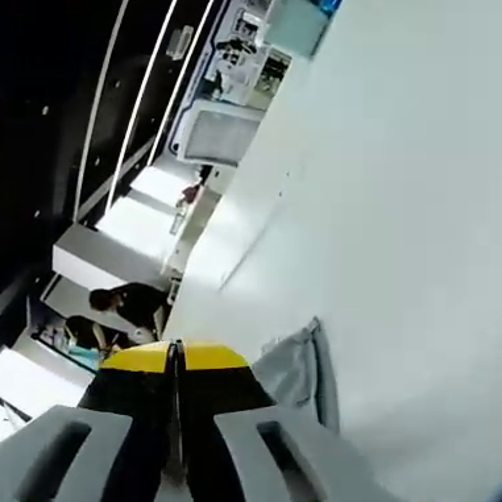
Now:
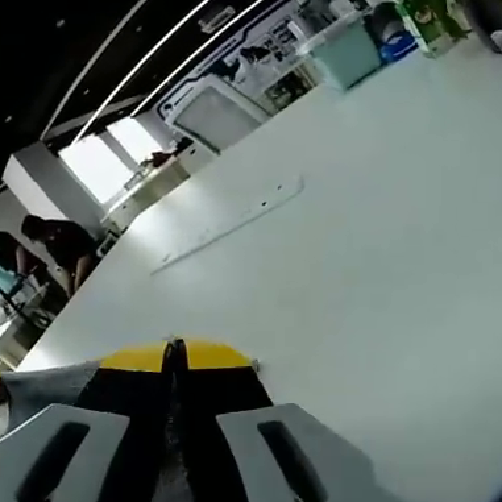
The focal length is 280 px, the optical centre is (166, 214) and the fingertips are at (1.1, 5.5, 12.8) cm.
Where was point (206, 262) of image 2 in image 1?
[254, 269]
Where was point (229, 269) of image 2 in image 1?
[275, 268]
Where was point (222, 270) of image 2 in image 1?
[269, 272]
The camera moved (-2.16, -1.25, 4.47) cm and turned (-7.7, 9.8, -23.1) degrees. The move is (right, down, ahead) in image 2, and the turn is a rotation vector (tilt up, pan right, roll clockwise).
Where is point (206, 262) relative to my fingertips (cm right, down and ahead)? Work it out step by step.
In image 1: (254, 269)
Lens distortion: too large to triangulate
Depth ≈ 35.9 cm
Right of the camera = (x − centre x) × depth / focal length = (206 − 166) × 35.9 / 280 = 5.1 cm
Down from the camera = (y − centre y) × depth / focal length = (262 − 214) × 35.9 / 280 = 6.2 cm
Offset = (right, down, depth) − fingertips = (5.1, 6.2, 35.9) − (1.1, 5.5, 12.8) = (4.0, 0.7, 23.1) cm
Would the fingertips close on that exact spot? no
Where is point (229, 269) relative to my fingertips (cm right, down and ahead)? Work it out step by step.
In image 1: (275, 268)
Lens distortion: too large to triangulate
Depth ≈ 30.1 cm
Right of the camera ≈ 7.0 cm
Down from the camera ≈ 6.1 cm
Offset = (right, down, depth) − fingertips = (7.0, 6.1, 30.1) − (1.1, 5.5, 12.8) = (5.9, 0.6, 17.3) cm
Would the fingertips close on that exact spot? no
